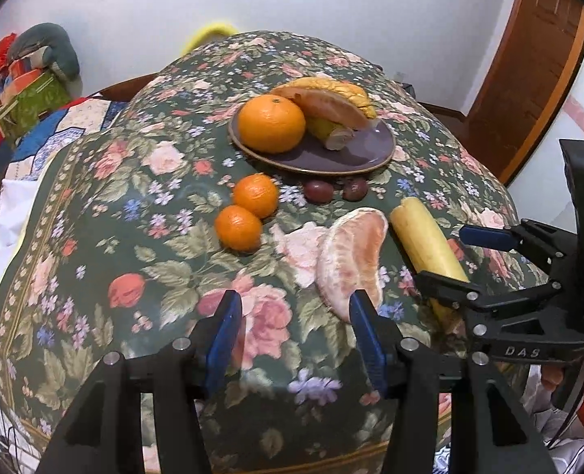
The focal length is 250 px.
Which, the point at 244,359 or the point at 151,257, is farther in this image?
the point at 151,257

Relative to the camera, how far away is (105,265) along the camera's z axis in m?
0.141

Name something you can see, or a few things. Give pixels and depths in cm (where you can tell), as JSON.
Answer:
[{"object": "wooden door", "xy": [528, 64]}, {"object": "purple plate", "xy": [361, 153], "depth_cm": 26.2}, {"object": "peeled pomelo segment", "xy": [353, 255], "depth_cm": 16.2}]

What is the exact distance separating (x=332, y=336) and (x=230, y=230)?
0.308ft

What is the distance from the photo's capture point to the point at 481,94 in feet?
4.693

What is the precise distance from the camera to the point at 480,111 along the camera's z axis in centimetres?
151.4

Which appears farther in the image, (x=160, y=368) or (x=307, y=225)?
(x=307, y=225)

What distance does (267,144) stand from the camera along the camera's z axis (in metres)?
0.221

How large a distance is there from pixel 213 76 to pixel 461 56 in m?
2.059

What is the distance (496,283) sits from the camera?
7.07 inches

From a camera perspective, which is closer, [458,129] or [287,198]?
[287,198]

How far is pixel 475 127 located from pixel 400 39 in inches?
42.29

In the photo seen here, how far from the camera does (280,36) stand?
499 millimetres

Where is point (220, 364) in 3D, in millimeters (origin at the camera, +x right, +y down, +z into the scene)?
(-26, 46, 79)

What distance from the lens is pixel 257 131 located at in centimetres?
21.3

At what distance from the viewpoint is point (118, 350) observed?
0.368ft

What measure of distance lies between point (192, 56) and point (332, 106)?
528mm

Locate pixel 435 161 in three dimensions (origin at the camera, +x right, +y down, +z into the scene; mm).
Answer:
(197, -104, 292)
